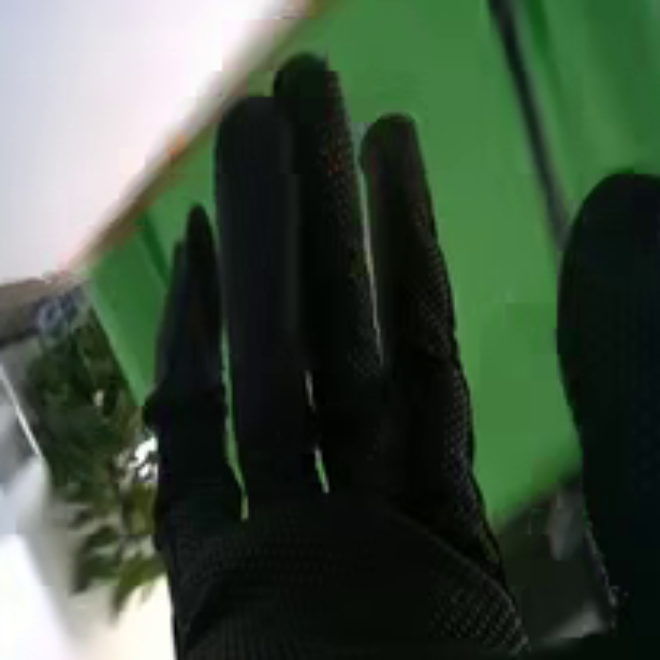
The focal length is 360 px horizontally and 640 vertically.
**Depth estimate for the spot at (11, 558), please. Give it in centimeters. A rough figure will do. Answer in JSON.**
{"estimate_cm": 215}

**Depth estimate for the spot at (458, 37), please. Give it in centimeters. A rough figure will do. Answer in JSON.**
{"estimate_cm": 119}

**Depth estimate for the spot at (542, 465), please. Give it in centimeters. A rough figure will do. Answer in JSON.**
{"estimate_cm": 135}

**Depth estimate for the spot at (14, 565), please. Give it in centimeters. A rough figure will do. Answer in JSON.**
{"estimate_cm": 215}

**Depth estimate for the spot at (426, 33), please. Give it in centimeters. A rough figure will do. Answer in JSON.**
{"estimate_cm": 118}

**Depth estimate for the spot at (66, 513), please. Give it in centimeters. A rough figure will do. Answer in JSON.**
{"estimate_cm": 241}

